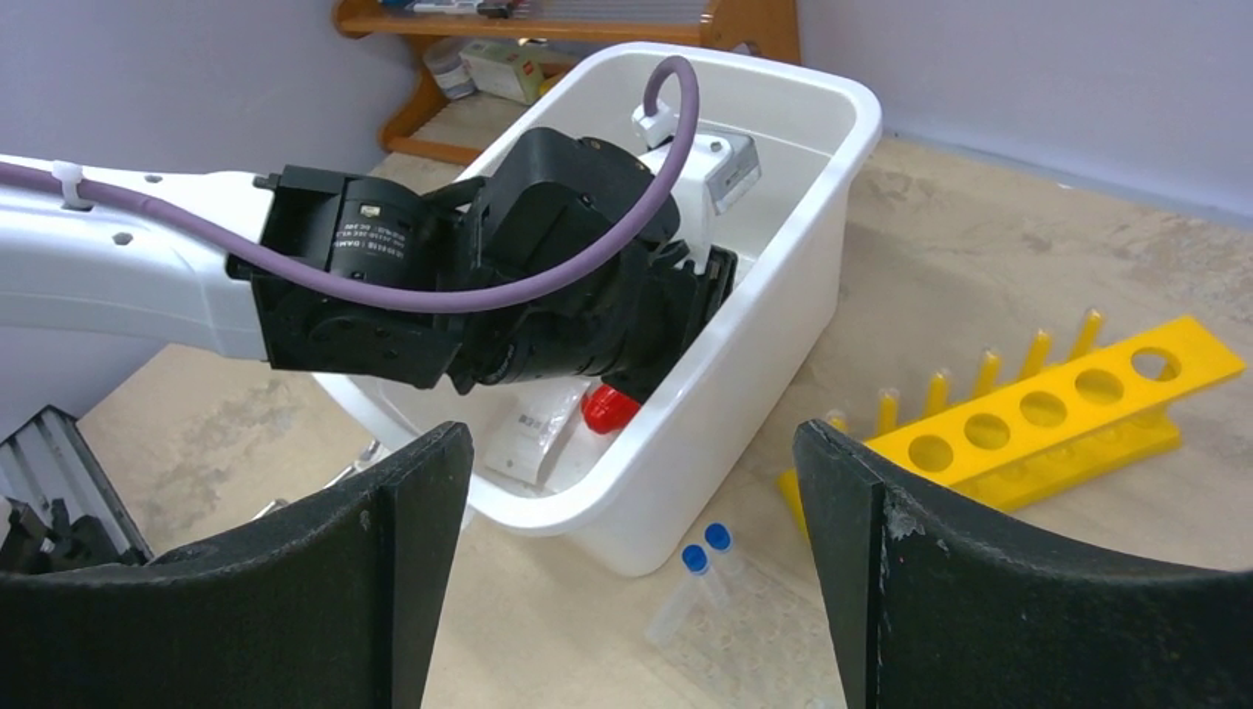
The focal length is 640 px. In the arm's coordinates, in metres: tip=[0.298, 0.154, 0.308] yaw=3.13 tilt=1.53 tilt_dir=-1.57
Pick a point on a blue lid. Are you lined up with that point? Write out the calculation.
Blue lid: pixel (715, 532)
Spot straight below the gripper: (770, 673)
Error right in the image ≈ -0.014 m
Error up in the image ≈ 0.056 m
Image right, in the arm's axes = (cos(yaw), sin(yaw)) = (cos(3.13), sin(3.13)) = (-1.000, 0.012)
Image up, in the arm's axes = (-sin(yaw), cos(yaw)) = (-0.012, -1.000)
Move = error right · image right + error up · image up = -0.014 · (-1.000, 0.012) + 0.056 · (-0.012, -1.000) = (0.013, -0.056) m
Target = tip + move = (0.298, 0.154) + (0.013, -0.056) = (0.311, 0.098) m
Length of the move = √(0.013² + (-0.056)²) = 0.057 m
Lined up (within 0.02 m)? 0.057 ≥ 0.02, so no
